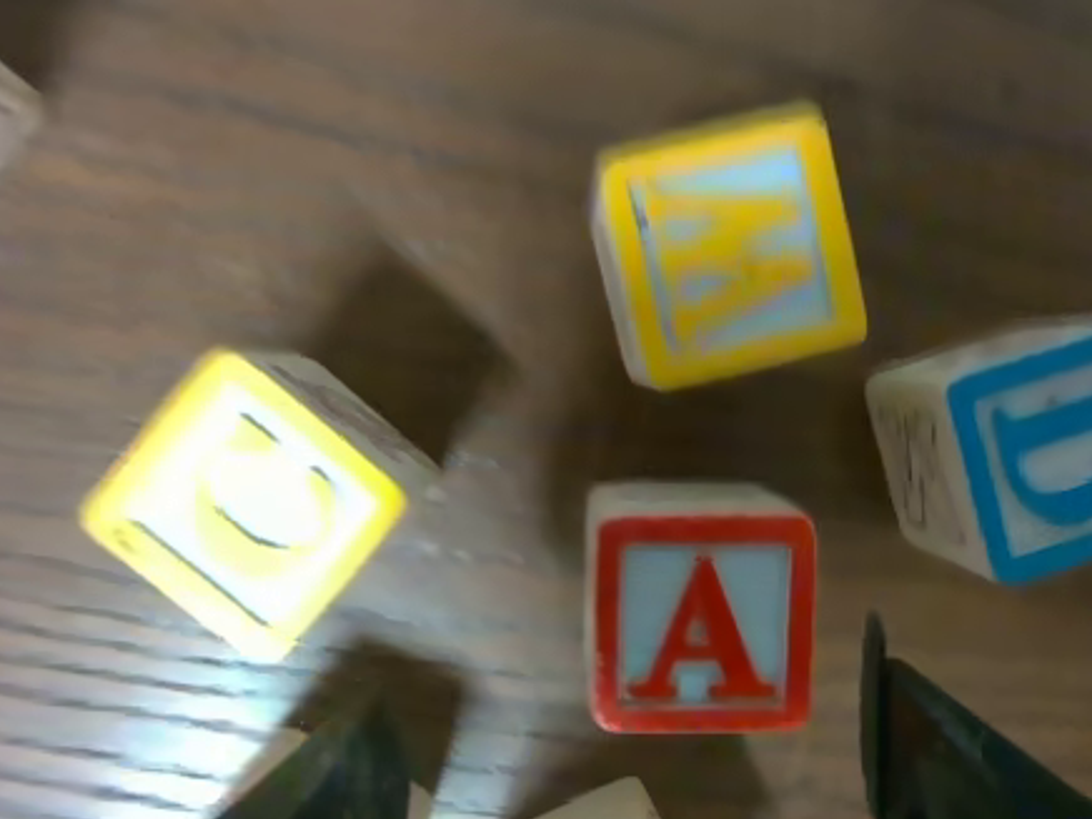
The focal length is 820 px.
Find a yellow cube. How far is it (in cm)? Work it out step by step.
Location: (246, 504)
Edges: (159, 412), (352, 571)
Size in the image = sqrt((352 - 159)**2 + (571 - 412)**2) = 250 px
Actual size ~ 3.1 cm
Distance from the camera = focal length * actual size / size in the image = 820 * 3.1 / 250 = 10.2 cm
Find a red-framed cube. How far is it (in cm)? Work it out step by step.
Location: (702, 549)
Edges: (589, 608), (812, 608)
Size in the image = 812 - 589 = 223 px
Actual size ~ 3.0 cm
Distance from the camera = focal length * actual size / size in the image = 820 * 3.0 / 223 = 11.0 cm
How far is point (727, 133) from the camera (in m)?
0.10
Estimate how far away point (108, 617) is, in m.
0.13
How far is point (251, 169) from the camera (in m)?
0.13
